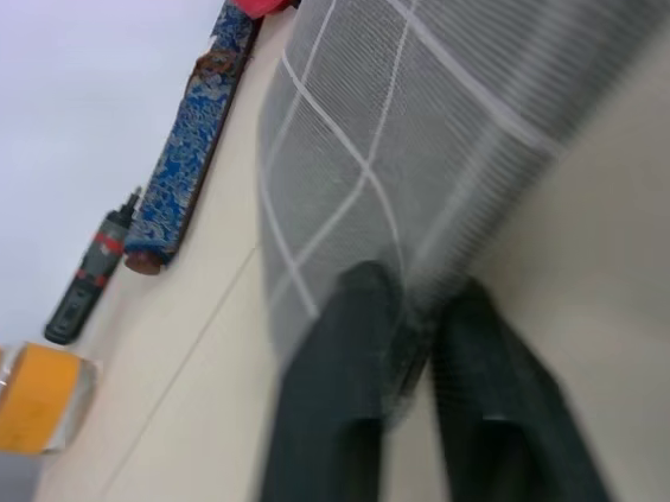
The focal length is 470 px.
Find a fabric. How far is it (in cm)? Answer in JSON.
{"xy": [164, 213], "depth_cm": 36.5}
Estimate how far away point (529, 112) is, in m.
0.06
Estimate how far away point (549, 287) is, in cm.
11.2
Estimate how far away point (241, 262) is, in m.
0.28
